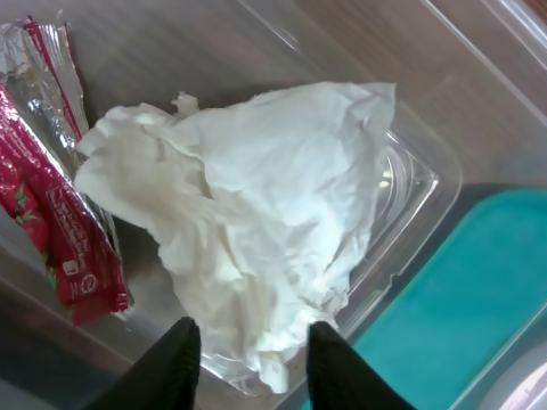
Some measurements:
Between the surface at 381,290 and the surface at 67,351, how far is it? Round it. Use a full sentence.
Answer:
In the real scene, the surface at 67,351 and the surface at 381,290 are separated by 7 inches, point to point.
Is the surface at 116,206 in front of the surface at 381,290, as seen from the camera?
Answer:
Yes.
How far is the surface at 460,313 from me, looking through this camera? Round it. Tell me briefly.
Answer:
The camera depth at the surface at 460,313 is 9 inches.
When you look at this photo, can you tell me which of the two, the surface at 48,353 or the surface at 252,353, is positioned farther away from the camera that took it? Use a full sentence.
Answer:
In terms of distance to the camera, between the surface at 48,353 and the surface at 252,353 the larger belongs to the surface at 48,353.
